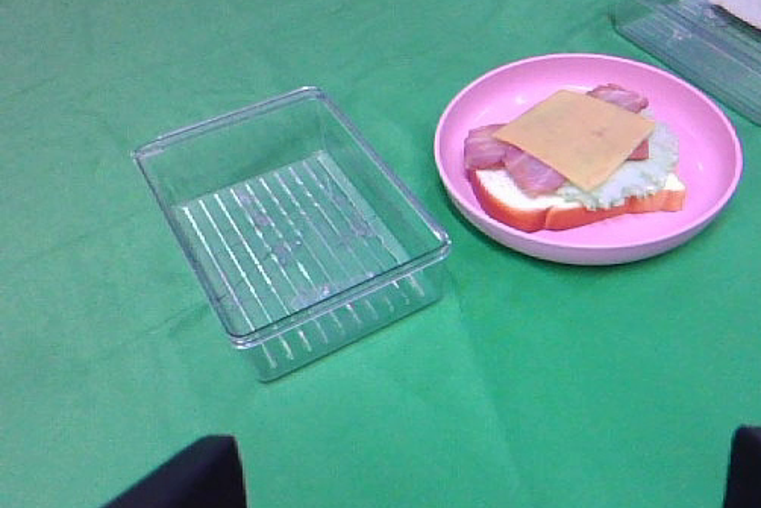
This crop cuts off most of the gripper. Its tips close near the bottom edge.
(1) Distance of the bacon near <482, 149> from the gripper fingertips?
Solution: 0.42 m
